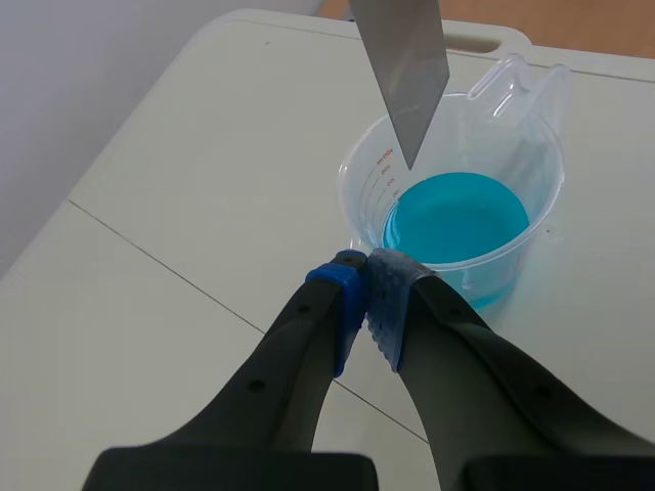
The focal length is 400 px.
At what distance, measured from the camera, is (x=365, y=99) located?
0.334 meters

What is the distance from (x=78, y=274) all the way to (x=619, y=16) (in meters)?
0.722

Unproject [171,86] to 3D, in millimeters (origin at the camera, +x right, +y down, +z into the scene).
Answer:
(-176, -184, 440)

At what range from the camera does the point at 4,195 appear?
48.9 cm

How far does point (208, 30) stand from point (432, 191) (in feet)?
1.216

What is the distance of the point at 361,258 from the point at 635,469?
0.086 metres

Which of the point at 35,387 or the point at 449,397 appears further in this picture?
the point at 35,387

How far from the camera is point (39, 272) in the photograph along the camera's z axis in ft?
1.273

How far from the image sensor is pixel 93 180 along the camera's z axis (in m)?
0.419

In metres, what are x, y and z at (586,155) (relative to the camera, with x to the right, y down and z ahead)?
(0.159, -0.060, 0.247)

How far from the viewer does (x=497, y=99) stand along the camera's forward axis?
19.8cm

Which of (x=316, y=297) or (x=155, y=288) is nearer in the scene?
(x=316, y=297)

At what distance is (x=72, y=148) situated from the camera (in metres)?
0.529

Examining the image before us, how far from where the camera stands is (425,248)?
239 millimetres

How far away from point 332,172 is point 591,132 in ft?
0.577

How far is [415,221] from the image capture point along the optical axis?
0.247 metres

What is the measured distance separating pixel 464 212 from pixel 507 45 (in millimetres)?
162

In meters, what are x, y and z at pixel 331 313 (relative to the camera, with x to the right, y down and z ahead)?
(0.000, 0.014, 0.096)

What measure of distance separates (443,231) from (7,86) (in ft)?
1.698

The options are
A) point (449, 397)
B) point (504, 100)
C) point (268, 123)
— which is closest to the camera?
point (449, 397)

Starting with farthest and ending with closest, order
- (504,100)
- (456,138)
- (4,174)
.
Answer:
(4,174) → (456,138) → (504,100)

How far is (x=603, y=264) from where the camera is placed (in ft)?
0.717

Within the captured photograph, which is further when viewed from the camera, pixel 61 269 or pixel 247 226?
pixel 61 269
